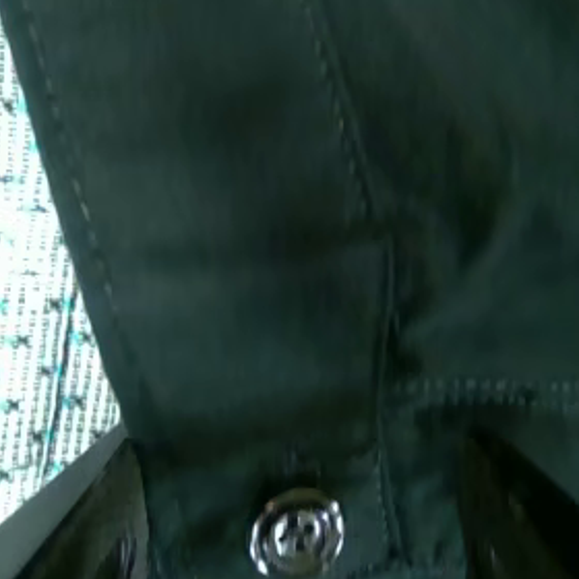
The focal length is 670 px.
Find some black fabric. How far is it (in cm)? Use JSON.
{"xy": [501, 108], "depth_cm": 11.1}
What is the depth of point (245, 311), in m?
0.105
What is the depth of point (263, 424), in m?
0.106
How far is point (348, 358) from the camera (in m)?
0.109
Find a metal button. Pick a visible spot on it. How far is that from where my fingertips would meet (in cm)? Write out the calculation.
Where the fingertips would meet: at (305, 454), depth ≈ 9.5 cm
Metal button: at (298, 524), depth ≈ 10.8 cm
Forward = object depth - fingertip depth = 10.8 - 9.5 = 1.3 cm
Right of the fingertips ≈ -0.1 cm
Down from the fingertips ≈ 1.6 cm
Distance = sqrt(forward^2 + right^2 + down^2) = sqrt(1.3^2 + (-0.1)^2 + 1.6^2) = 2.1 cm
